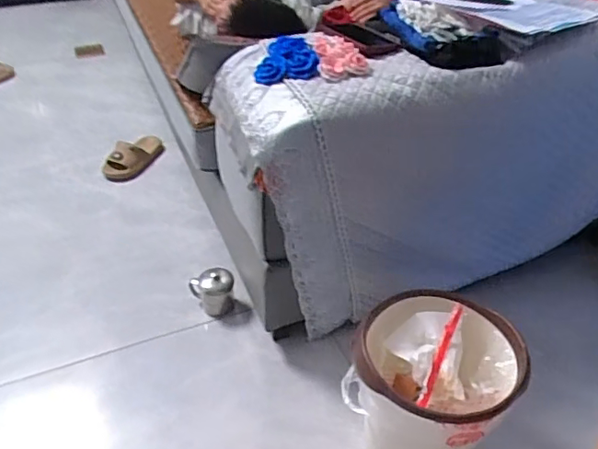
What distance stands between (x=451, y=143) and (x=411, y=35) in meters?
0.211

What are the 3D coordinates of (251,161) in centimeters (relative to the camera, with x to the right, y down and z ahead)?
(-7.6, -10.1, 88.4)

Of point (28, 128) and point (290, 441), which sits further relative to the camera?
point (28, 128)

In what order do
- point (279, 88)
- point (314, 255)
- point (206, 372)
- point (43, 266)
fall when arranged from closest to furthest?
point (279, 88)
point (314, 255)
point (206, 372)
point (43, 266)

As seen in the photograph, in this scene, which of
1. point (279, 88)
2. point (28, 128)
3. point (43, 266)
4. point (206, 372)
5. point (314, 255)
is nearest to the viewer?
point (279, 88)

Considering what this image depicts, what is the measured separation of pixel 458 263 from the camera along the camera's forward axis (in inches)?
50.02

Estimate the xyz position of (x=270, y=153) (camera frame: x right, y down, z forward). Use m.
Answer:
(-0.046, -0.114, 0.877)

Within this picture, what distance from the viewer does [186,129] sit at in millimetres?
1210

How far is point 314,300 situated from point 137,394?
0.400 meters

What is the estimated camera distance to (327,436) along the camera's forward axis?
1.069m

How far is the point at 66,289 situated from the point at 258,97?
72.8cm

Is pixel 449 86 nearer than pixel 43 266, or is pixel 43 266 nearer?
pixel 449 86

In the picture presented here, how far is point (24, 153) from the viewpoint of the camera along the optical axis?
1803 millimetres

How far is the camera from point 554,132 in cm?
115.1

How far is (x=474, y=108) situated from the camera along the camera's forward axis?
1000 millimetres

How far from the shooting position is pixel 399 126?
951 millimetres

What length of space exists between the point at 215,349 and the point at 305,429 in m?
0.265

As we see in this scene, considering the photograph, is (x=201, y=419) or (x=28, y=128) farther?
(x=28, y=128)

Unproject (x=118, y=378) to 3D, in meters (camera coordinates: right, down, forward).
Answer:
(-0.371, 0.316, 1.127)

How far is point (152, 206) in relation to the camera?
1.542m

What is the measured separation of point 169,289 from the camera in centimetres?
135.9

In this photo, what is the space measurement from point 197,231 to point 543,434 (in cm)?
95.1

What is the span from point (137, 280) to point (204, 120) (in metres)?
0.472
